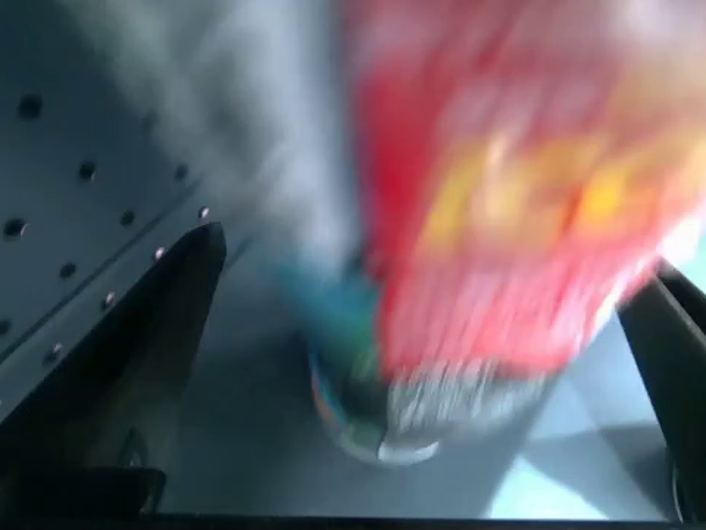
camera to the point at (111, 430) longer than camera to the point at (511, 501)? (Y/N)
N
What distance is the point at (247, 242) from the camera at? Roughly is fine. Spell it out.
two hundred thirty millimetres
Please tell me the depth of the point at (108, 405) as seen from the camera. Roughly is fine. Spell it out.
seventy-five millimetres
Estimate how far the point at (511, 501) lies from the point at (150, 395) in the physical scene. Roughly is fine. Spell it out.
one hundred thirty-five millimetres
